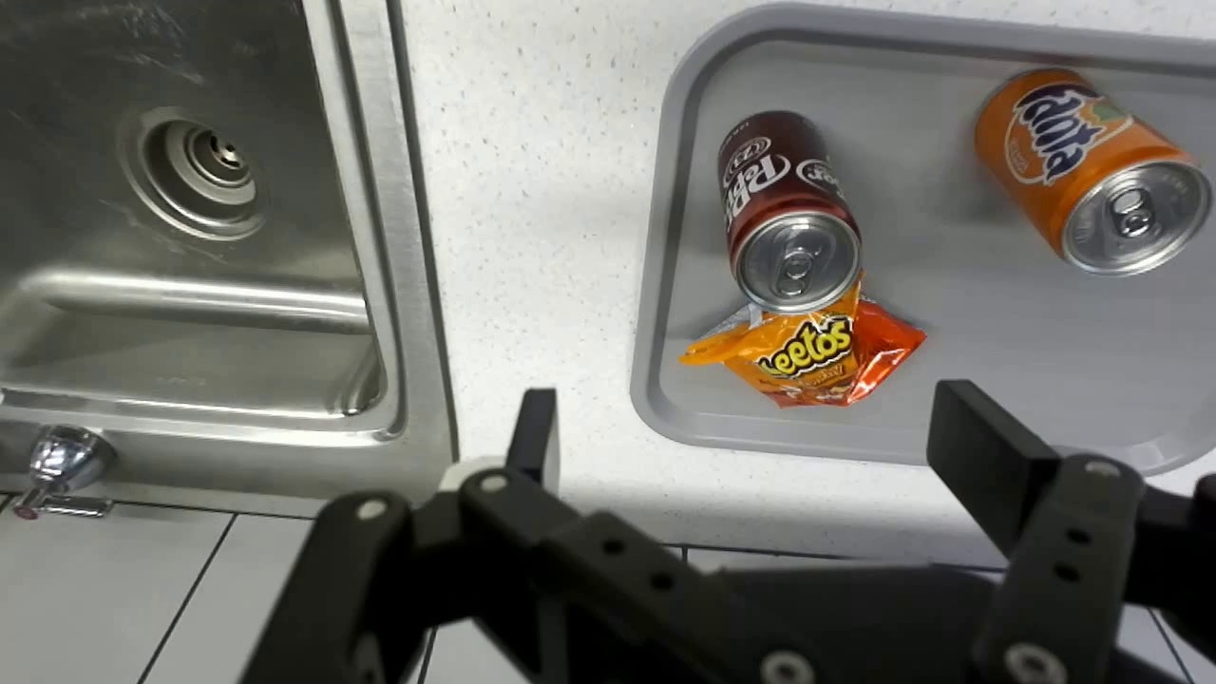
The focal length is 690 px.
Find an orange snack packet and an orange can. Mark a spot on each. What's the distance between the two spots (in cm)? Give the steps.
Orange snack packet: pixel (816, 355), depth ≈ 38.9 cm
Orange can: pixel (1064, 151), depth ≈ 29.1 cm
Gap across the image ≈ 11.6 cm
Depth gap = 38.9 − 29.1 = 9.8 cm
Total distance = √(gap across the image² + depth gap²) = √(11.6² + 9.8²) = 15.2 cm
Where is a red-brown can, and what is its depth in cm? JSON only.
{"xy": [775, 177], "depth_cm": 30.6}
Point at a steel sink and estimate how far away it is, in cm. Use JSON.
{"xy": [228, 305], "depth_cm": 60.5}
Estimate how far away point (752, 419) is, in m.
0.511
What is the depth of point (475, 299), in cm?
45.8
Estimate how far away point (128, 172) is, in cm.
56.7
